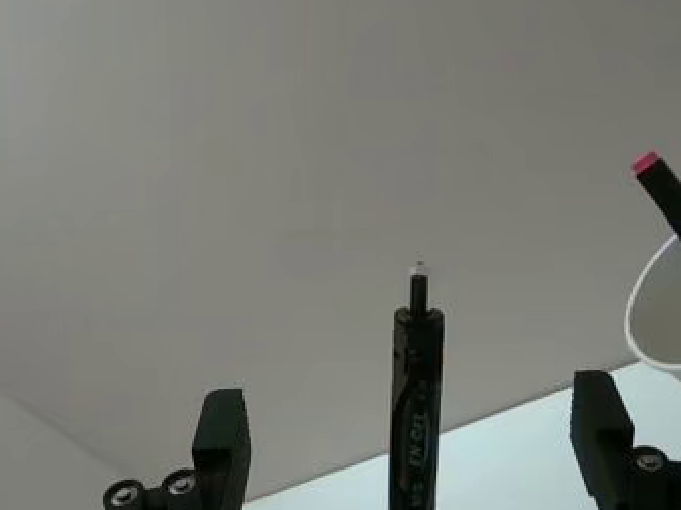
Of the red cap near [645, 162] and pixel [328, 98], nearest the camera position is the red cap near [645, 162].
Pixel [601, 324] sits deeper in the scene than pixel [336, 45], by 71mm.
Ranking pixel [477, 316] and pixel [314, 7] by depth, the farther comes out as pixel [477, 316].
Pixel [677, 211] is at a depth of 330mm.
Going straight from the red cap near [645, 162] to pixel [336, 45] covers 171mm.
The z-distance from the camera to pixel [332, 470] is 728mm.
Measured point to point, pixel [314, 7] and pixel [677, 211] are 204mm apart.
